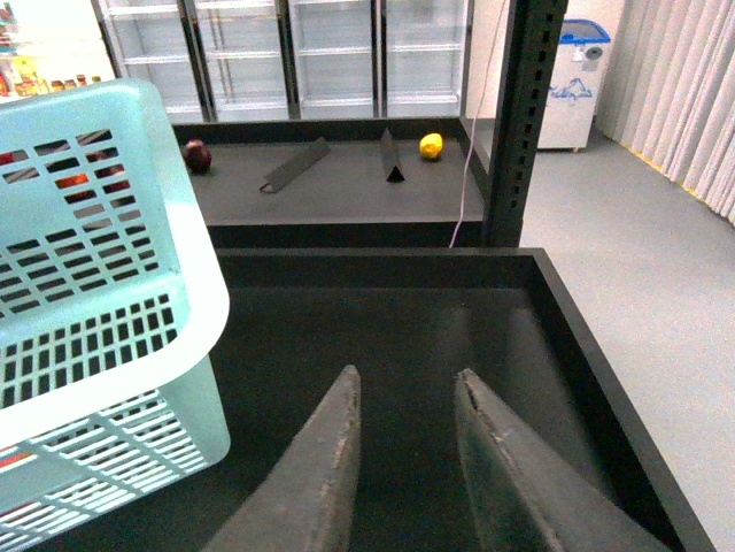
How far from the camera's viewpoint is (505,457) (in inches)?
2.77

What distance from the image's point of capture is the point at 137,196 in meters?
0.379

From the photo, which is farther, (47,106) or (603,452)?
(603,452)

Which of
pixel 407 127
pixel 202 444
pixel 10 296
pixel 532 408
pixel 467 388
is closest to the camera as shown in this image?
pixel 467 388

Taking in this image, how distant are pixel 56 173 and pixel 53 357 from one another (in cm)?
16.9

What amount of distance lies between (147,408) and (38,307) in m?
0.257

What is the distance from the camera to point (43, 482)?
0.755 ft

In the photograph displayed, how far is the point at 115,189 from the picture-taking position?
37.5 centimetres

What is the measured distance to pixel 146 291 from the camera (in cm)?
43.2

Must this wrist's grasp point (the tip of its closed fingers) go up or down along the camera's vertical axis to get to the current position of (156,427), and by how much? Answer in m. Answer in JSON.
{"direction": "down", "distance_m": 0.060}

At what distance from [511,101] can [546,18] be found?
0.117 m

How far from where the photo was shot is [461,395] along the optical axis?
9.1 centimetres

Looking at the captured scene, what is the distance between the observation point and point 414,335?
0.725 m

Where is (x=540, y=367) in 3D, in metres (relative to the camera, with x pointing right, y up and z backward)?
(0.250, -0.124, -0.660)

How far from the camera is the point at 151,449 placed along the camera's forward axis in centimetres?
25.2

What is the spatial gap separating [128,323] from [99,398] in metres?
0.282

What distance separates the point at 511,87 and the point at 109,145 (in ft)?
1.849

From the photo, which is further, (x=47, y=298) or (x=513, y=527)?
(x=47, y=298)

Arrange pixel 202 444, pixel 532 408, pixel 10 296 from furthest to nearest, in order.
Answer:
1. pixel 532 408
2. pixel 10 296
3. pixel 202 444

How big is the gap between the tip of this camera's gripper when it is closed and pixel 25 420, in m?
0.148

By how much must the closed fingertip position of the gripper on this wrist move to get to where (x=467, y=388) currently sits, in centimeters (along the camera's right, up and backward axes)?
(1.2, 0.2, 1.2)

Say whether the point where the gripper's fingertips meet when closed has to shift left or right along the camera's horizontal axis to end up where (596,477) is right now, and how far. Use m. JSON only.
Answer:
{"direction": "right", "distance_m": 0.251}

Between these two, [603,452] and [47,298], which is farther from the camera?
[603,452]

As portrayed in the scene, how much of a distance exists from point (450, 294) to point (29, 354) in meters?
0.605

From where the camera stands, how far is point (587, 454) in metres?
0.537

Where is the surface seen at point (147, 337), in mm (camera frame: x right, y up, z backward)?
(-201, -51, -416)

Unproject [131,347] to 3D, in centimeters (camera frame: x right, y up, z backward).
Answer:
(-21.4, -6.0, -41.2)
